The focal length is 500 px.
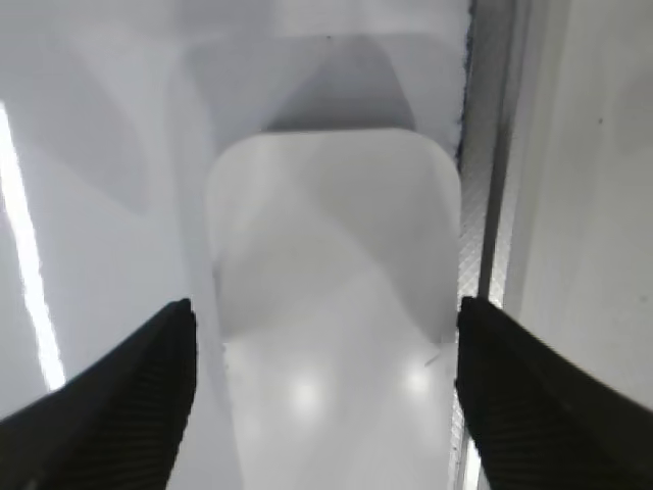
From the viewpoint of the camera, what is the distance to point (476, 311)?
0.350ft

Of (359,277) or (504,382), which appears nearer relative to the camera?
(504,382)

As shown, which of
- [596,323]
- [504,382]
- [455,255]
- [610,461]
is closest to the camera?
[610,461]

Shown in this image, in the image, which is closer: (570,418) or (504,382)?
(570,418)

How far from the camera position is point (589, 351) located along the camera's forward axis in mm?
171

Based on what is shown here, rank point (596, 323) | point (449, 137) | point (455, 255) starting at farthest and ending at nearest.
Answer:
1. point (596, 323)
2. point (449, 137)
3. point (455, 255)

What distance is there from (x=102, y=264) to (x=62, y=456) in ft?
0.314

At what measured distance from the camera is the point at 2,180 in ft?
0.466

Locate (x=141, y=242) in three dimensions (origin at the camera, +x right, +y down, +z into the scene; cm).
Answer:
(-5.6, 0.5, 14.9)

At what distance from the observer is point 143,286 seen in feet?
0.507

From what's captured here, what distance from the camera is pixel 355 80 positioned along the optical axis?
0.130m

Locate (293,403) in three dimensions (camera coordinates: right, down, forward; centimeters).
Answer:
(-0.9, 4.6, 13.1)

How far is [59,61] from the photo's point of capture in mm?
130

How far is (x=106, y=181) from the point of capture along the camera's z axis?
14.2cm

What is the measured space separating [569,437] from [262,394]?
8.1 cm

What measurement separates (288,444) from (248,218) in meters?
0.065

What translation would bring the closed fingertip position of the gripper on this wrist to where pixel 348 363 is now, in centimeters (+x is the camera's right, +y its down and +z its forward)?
(0.6, 0.9, 0.5)

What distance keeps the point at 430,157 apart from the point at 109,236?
97 mm

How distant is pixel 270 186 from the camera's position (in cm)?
11.1

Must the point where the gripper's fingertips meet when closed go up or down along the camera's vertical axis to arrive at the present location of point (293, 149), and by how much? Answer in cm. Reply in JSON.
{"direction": "up", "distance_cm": 4.2}

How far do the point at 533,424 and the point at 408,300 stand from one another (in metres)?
0.044

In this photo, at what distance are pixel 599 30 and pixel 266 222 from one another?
0.102 m

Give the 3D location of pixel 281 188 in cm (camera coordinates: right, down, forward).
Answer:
(-1.1, -0.8, 11.1)

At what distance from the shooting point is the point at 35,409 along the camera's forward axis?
7.6 centimetres

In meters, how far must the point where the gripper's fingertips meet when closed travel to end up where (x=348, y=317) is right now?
0.007

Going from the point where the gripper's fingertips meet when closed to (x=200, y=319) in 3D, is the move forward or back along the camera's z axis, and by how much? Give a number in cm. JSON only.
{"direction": "forward", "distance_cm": 3.7}

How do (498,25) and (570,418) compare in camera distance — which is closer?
(570,418)
